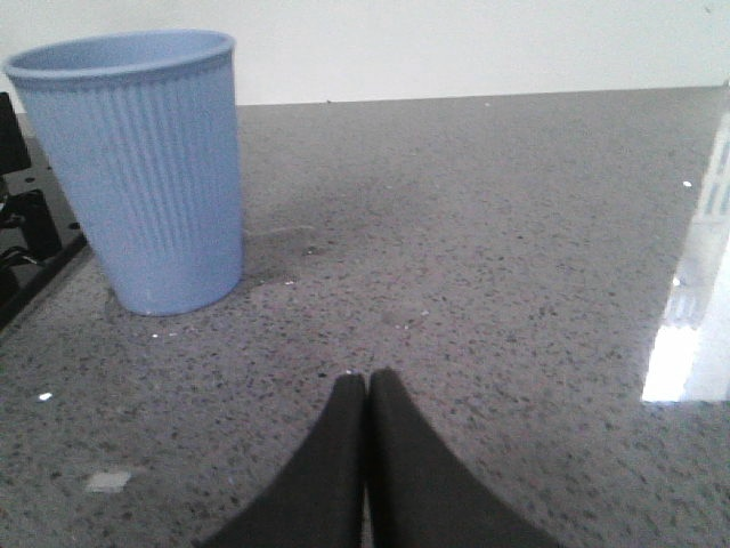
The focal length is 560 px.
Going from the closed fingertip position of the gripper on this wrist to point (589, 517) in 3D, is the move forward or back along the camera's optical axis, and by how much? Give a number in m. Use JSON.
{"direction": "forward", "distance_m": 0.037}

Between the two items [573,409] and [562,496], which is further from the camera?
[573,409]

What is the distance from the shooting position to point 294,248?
292 millimetres

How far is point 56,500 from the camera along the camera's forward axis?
0.543ft

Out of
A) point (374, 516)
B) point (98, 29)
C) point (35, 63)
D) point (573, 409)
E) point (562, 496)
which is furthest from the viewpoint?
point (98, 29)

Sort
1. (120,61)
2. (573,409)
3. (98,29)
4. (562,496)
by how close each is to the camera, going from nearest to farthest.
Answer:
(562,496) < (573,409) < (120,61) < (98,29)

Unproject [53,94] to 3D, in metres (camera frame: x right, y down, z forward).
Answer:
(-0.105, -0.055, 0.186)

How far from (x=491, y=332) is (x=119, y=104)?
0.160m

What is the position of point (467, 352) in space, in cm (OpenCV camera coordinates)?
(3.8, 3.5, 21.6)

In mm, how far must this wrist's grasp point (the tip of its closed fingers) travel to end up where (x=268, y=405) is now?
88

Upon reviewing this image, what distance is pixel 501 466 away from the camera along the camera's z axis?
0.170 metres

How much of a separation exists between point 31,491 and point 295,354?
0.308 feet

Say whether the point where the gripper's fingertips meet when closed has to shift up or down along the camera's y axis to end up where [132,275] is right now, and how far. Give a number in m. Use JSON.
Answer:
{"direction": "up", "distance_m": 0.026}

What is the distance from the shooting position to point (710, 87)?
1.700 ft

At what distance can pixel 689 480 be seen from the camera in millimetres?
163

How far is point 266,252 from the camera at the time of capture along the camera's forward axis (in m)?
0.289

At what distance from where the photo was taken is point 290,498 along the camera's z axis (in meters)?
0.071

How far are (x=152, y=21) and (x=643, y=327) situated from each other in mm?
477

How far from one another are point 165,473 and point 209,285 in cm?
8.7

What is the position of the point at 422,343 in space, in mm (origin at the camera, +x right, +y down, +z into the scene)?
(21, 32, 221)

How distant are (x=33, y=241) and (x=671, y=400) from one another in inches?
12.29

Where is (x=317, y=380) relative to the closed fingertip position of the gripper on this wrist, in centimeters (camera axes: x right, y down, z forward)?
(-2.0, 1.2, 8.8)

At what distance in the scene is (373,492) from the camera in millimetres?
101

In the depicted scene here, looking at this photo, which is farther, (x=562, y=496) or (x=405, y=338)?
(x=405, y=338)

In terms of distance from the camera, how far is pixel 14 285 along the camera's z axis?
26.8 centimetres

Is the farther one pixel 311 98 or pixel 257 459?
pixel 311 98

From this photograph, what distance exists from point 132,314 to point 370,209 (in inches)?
5.71
